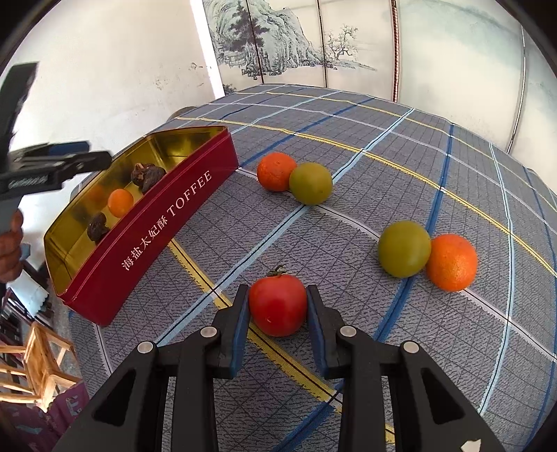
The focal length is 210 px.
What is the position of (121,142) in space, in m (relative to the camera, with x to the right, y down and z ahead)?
(-1.174, -0.713, 1.185)

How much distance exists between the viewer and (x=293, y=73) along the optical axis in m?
1.013

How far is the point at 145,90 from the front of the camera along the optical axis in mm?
1100

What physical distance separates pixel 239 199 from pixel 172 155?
0.183m

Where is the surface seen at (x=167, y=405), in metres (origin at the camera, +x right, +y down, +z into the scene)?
(-0.069, 0.106, 0.089)

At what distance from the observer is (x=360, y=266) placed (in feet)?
0.450

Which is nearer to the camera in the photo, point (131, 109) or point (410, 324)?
point (410, 324)

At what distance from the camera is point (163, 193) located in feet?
0.512

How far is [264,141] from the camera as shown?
0.279 m

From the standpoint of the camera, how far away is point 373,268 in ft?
0.440

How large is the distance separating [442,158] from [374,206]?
0.171 m

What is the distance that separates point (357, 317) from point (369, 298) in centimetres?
1.5

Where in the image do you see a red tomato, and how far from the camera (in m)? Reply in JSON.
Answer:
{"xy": [277, 304], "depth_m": 0.098}

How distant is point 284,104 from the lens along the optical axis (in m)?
0.402

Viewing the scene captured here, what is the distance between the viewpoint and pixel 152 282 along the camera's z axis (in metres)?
0.151

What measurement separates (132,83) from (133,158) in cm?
148.8

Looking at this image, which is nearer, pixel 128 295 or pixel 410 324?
pixel 410 324

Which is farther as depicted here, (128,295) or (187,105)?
(187,105)
